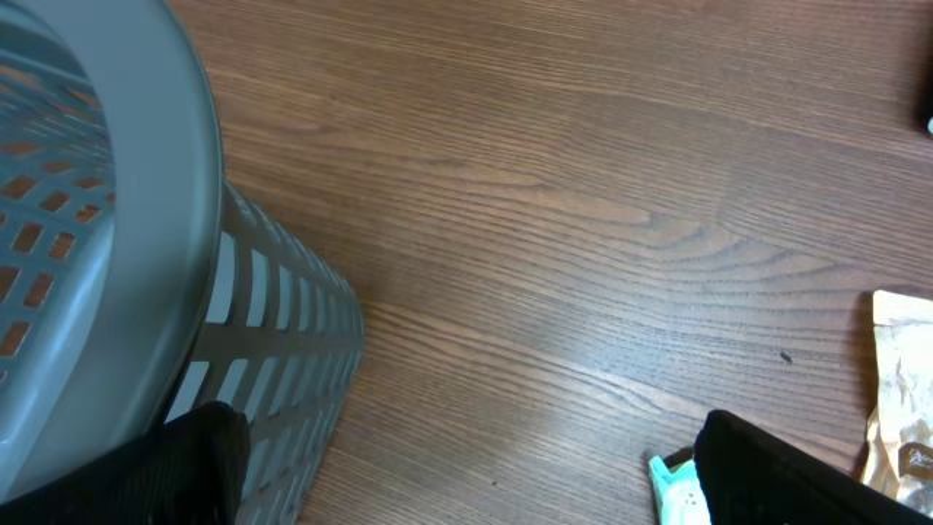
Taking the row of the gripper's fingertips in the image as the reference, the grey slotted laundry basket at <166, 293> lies above it.
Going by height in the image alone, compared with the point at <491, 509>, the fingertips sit higher.
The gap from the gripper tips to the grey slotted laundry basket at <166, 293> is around 6 cm.
